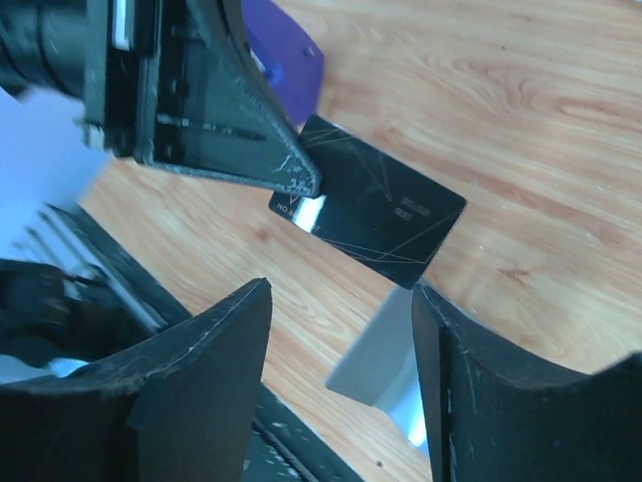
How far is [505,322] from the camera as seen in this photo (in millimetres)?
326

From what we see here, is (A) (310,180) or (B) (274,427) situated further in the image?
(B) (274,427)

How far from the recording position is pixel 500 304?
0.332 m

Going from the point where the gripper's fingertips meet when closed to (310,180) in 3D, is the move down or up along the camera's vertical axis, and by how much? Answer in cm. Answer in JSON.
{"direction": "up", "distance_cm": 4.6}

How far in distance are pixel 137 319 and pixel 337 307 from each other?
0.259 m

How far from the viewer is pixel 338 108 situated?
489 millimetres

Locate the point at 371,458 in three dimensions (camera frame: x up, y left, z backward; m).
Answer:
(-0.173, -0.041, -0.340)

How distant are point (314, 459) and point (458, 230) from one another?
0.761 feet

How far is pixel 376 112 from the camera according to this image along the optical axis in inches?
18.18

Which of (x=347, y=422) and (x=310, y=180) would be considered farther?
(x=347, y=422)

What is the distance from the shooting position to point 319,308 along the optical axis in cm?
41.0

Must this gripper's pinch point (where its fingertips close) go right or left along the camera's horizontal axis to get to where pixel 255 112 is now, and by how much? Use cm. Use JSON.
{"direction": "left", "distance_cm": 3.7}

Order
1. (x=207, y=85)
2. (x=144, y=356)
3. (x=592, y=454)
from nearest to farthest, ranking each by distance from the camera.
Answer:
(x=592, y=454) → (x=144, y=356) → (x=207, y=85)

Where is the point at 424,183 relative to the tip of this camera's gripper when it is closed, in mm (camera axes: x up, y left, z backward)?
(44, -42, -48)

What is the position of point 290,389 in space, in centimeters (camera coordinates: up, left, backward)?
(-13.5, 2.7, -39.6)

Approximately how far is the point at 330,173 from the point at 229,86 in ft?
0.200

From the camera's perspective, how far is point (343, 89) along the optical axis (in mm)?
497

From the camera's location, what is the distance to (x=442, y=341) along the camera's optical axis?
0.304 feet

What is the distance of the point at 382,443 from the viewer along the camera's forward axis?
0.340m

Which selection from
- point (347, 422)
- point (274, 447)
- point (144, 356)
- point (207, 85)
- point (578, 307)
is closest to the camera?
point (144, 356)

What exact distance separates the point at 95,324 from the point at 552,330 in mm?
446

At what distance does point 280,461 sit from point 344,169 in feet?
0.942

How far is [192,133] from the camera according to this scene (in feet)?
0.697

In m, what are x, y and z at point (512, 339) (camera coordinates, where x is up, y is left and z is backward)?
(-0.076, -0.147, -0.319)

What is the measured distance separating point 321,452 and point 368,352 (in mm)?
111

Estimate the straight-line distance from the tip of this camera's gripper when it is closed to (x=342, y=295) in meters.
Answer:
0.257
